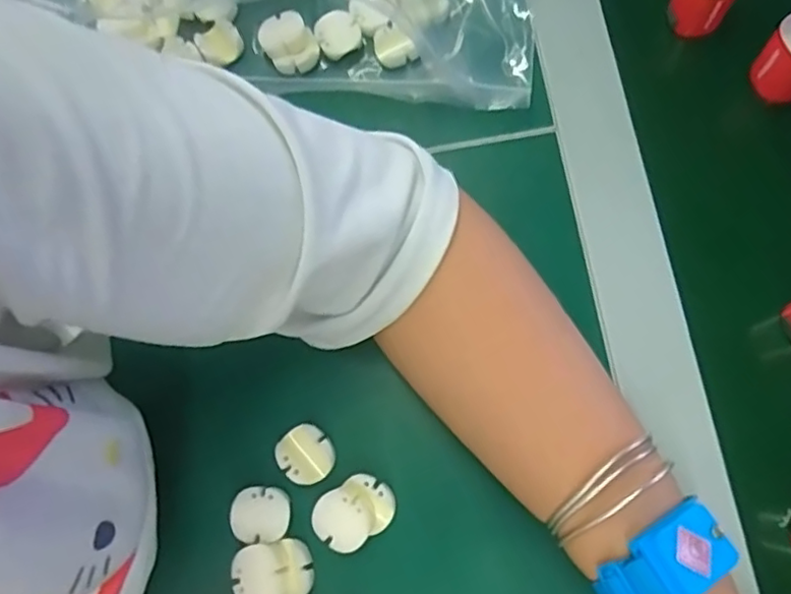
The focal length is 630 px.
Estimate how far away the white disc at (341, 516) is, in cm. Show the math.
Endpoints: (317, 501), (366, 541)
Physical size ≈ 3.0 cm
Size in the image = sqrt((366 - 317)^2 + (541 - 501)^2) = 63 px
Distance = focal length * physical size / size in the image = 630 * 3.0 / 63 = 30.0 cm
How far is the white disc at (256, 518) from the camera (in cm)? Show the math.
Endpoints: (229, 515), (290, 515)
Physical size ≈ 2.9 cm
Size in the image = 290 - 229 = 61 px
Distance = focal length * physical size / size in the image = 630 * 2.9 / 61 = 30.0 cm
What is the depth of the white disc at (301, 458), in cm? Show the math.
Endpoints: (286, 432), (324, 478)
Physical size ≈ 2.9 cm
Size in the image = sqrt((324 - 286)^2 + (478 - 432)^2) = 60 px
Distance = focal length * physical size / size in the image = 630 * 2.9 / 60 = 30.4 cm
